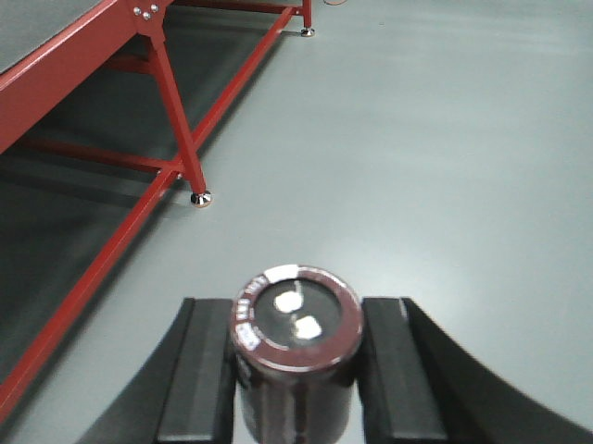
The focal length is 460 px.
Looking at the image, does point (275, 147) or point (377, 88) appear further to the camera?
point (377, 88)

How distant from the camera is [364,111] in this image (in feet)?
6.36

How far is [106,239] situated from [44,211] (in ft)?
0.98

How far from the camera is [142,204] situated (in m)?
1.46

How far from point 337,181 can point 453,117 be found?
0.60 meters

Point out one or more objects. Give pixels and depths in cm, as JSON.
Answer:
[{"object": "dark cylinder", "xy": [296, 315], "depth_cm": 11.7}]

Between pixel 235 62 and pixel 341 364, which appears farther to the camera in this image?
pixel 235 62

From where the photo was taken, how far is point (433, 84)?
204.1 cm

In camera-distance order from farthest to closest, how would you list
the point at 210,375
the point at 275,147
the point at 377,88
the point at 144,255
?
the point at 377,88 > the point at 275,147 > the point at 144,255 > the point at 210,375

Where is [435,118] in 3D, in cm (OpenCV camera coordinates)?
(56.6, -36.0, 187.9)

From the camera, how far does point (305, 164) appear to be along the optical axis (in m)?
1.74

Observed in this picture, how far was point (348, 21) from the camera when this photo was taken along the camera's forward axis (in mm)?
2492

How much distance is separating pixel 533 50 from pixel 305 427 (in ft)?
8.12

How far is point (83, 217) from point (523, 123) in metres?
1.69

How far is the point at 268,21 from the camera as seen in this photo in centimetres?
254.1

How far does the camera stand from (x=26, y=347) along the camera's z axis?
129.7 cm

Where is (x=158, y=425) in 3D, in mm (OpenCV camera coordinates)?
(-25, 41, 86)

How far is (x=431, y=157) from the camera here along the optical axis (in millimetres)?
1723
